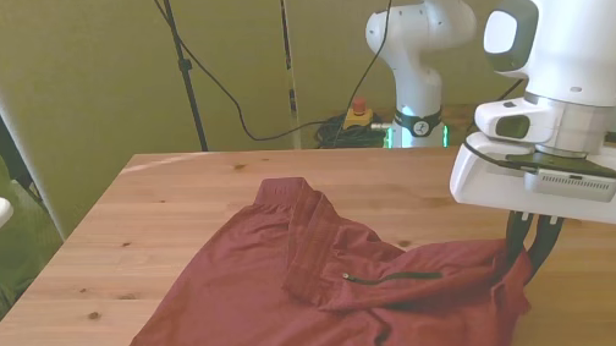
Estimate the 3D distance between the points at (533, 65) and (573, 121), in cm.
7.2
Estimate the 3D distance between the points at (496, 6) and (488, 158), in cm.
16.4
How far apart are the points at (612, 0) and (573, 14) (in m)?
0.031
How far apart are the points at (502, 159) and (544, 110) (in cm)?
6.4
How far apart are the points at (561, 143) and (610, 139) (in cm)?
7.0
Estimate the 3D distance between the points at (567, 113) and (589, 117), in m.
0.020
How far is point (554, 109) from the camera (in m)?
0.446
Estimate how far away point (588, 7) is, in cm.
41.3
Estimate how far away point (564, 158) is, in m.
0.467
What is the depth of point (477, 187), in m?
0.499
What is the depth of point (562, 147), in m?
0.453
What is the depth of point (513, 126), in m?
0.460
